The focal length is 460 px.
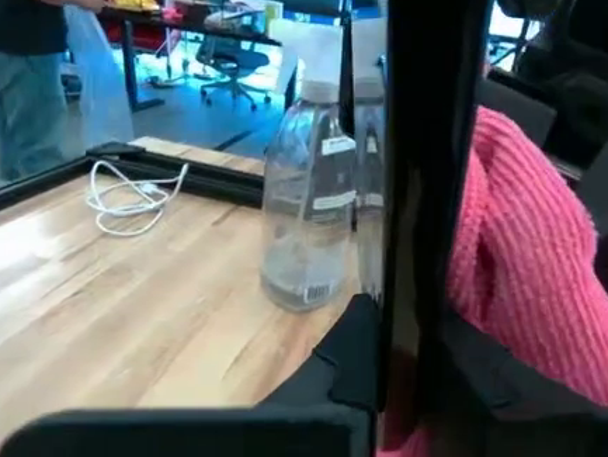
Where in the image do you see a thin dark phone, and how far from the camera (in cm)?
(414,196), 6.3 cm

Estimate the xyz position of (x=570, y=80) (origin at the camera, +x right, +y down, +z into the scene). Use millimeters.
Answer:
(86, -48, 137)

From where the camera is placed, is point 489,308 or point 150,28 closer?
point 489,308

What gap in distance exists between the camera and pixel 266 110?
4.13 metres

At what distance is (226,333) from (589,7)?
0.36 m

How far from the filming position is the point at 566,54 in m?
0.14

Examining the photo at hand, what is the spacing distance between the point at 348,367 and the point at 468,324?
2.9cm

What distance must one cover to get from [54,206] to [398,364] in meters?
0.62

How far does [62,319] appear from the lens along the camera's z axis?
41.4 cm

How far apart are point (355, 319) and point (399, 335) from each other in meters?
0.01

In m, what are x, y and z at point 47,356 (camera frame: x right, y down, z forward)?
(-0.199, 0.100, 0.376)

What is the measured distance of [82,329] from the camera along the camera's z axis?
404 millimetres

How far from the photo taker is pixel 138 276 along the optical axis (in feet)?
1.57

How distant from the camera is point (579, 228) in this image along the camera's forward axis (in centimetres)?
8.4

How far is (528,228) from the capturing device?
0.271 ft

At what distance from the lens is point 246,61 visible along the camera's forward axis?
4159 millimetres

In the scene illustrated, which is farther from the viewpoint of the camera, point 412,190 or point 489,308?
point 489,308

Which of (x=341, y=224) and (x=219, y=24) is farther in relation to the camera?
(x=219, y=24)
